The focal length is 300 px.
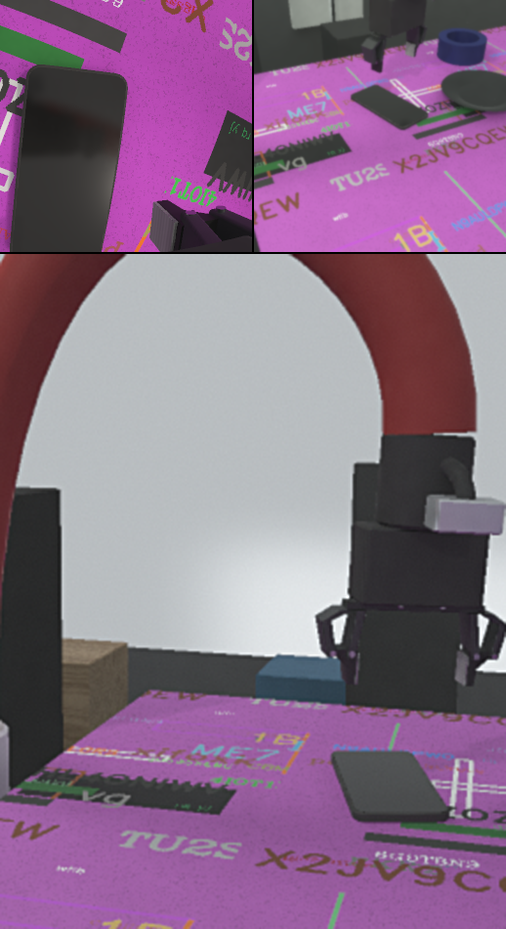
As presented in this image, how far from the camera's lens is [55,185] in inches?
8.03

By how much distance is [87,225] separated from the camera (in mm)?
216

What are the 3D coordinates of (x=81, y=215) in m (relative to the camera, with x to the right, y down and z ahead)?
(-0.030, 0.066, 0.214)

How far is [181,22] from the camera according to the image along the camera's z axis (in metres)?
0.228

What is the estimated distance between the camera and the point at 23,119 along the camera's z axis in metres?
0.191

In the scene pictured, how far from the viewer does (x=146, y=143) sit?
0.758 ft

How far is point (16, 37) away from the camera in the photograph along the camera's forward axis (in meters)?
0.189

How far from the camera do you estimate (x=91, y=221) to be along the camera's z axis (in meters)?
0.217

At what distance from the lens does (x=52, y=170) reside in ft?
0.662

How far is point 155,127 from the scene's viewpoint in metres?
0.232
